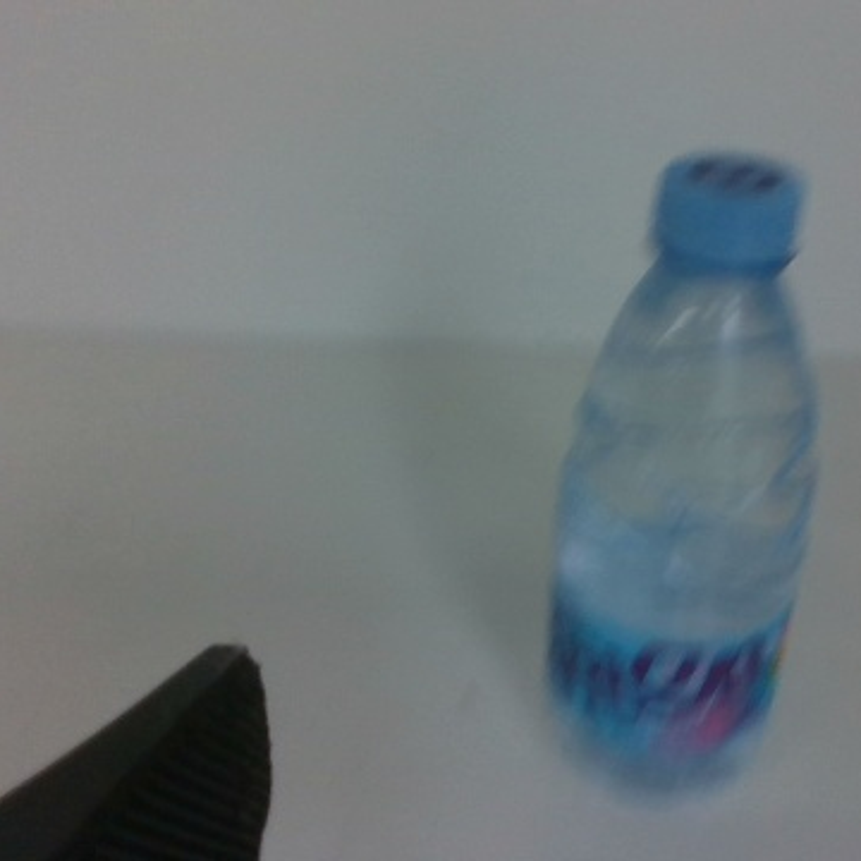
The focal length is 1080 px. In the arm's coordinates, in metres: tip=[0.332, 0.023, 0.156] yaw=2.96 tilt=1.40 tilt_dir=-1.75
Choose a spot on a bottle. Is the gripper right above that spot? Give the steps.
Bottle: at (689, 479)
Going straight down, the gripper lands: below the picture
Error right in the picture ~ 0.028 m
Error up in the picture ~ 0.119 m
Picture right, in the arm's axes = (cos(yaw), sin(yaw)) = (cos(2.96), sin(2.96)) = (-0.984, 0.181)
Picture up, in the arm's axes = (-sin(yaw), cos(yaw)) = (-0.181, -0.984)
Move = error right * picture right + error up * picture up = 0.028 * (-0.984, 0.181) + 0.119 * (-0.181, -0.984) = (-0.049, -0.112) m
Target = tip + move = (0.332, 0.023) + (-0.049, -0.112) = (0.283, -0.089) m
Length of the move = sqrt((-0.049)**2 + (-0.112)**2) = 0.122 m
Lined up (within 0.02 m)? 0.122 >= 0.02, so no
